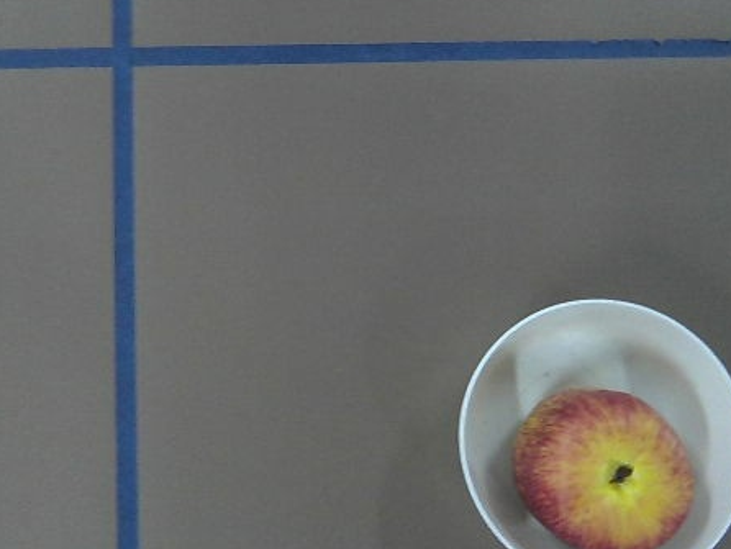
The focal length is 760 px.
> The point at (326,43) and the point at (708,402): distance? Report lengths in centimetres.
26.2
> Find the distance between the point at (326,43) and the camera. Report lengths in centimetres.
40.2
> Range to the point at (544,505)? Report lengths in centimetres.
34.7
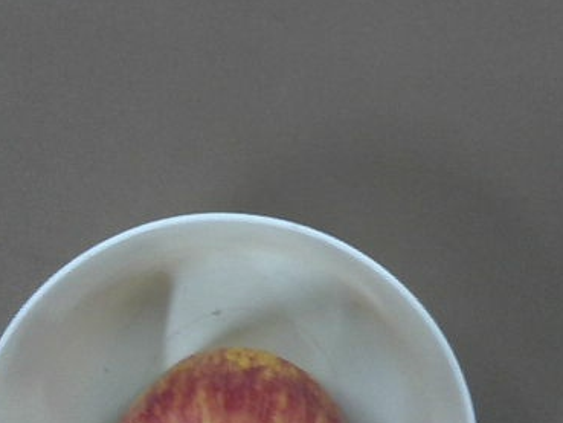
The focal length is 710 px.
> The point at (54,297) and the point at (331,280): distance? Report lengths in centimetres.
7.6
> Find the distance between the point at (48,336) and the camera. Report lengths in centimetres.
18.5
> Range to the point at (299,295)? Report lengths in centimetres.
21.0
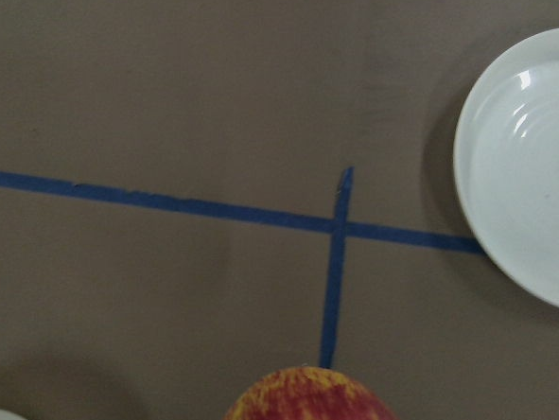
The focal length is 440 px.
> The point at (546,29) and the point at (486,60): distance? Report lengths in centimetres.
5.1
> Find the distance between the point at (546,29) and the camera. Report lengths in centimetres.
31.1
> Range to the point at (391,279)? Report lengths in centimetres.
29.0
